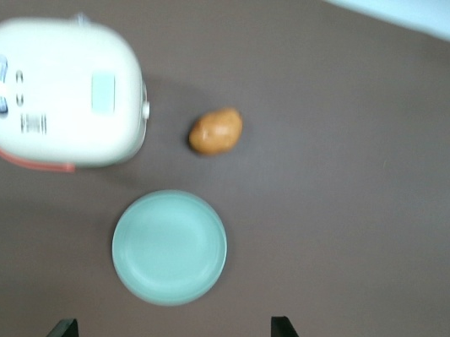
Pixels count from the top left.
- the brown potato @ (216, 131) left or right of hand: right
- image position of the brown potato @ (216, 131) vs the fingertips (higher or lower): higher
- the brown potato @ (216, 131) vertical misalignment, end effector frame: up: 0.120 metres
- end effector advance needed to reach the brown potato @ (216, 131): 0.377 metres
